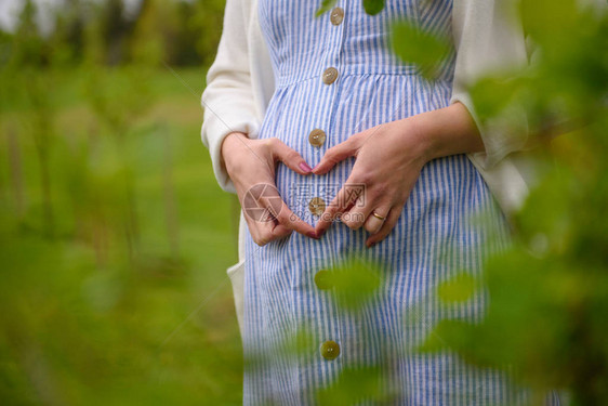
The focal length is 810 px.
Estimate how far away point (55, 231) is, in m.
0.67
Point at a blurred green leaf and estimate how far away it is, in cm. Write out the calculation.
Location: (419, 47)
Endpoints: (392, 27), (440, 62)
Span in pixels = √((440 - 392)² + (62 - 27)²) = 59 px
Real span ≈ 5.0 cm
Distance = focal length · real span / span in pixels = 810 · 5.0 / 59 = 68.6 cm
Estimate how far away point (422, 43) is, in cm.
67.6
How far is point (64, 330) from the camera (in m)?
0.69
